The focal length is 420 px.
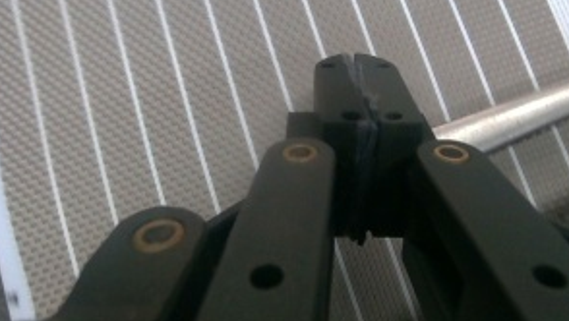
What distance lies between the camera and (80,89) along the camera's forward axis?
110mm

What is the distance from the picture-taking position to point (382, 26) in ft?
0.35

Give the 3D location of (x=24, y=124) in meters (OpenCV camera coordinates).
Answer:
(-0.065, -0.009, 0.110)

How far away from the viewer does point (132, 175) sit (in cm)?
10.7

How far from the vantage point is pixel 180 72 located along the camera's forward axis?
109 mm

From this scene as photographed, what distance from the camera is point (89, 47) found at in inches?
4.37

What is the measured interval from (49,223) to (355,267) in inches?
2.90

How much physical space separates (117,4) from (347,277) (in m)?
0.09

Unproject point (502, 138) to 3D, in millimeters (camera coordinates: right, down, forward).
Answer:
(54, -5, 99)

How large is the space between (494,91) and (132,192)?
93 mm

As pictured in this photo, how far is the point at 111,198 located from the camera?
4.19 inches

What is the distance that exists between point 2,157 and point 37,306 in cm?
3.7

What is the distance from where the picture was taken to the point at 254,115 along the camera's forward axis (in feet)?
0.35

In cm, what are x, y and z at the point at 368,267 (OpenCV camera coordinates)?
(1.9, 2.4, 9.4)

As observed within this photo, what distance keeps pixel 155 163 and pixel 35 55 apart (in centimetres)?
4.3

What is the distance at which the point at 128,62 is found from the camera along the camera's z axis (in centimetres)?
11.0

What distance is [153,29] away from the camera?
4.34 inches

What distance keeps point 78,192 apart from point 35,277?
2.1 cm
